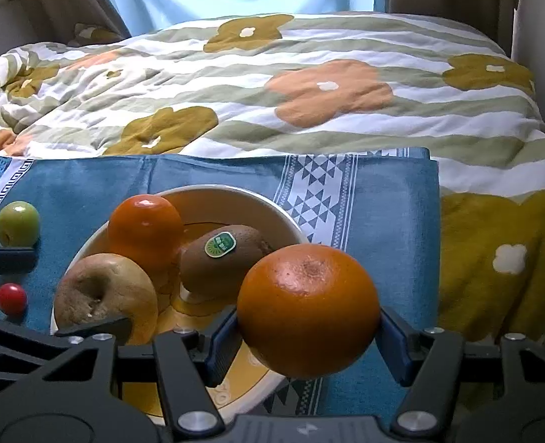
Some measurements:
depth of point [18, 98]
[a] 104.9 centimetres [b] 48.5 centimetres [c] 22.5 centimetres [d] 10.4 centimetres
[a]
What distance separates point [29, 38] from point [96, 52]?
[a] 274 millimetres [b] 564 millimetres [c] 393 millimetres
[b]
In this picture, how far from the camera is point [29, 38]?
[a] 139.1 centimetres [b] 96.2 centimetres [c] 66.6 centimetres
[a]
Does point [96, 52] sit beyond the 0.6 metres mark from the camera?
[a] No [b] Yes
[b]
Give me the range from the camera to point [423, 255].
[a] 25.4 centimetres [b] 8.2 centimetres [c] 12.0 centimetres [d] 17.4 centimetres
[a]
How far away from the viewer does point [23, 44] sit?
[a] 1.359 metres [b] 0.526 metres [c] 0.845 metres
[a]
